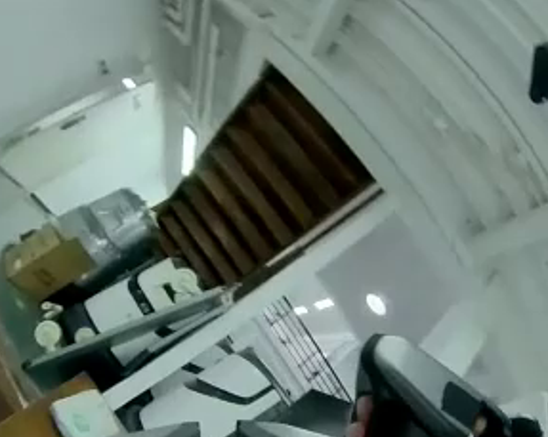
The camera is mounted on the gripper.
Euclidean distance pixel column 107, row 226 to pixel column 60, row 81 (m): 1.77
pixel column 60, row 81 z distance from camera (m): 2.46
pixel column 107, row 226 z-depth (m): 2.14
distance camera to pixel column 98, row 104 (m): 2.96
pixel column 6, row 102 distance from viewpoint (m): 2.10
pixel column 98, row 104 ↔ pixel column 6, row 102 distance (m): 1.03
point-to-point distance pixel column 10, row 394–pixel column 434, row 250 (m): 2.59
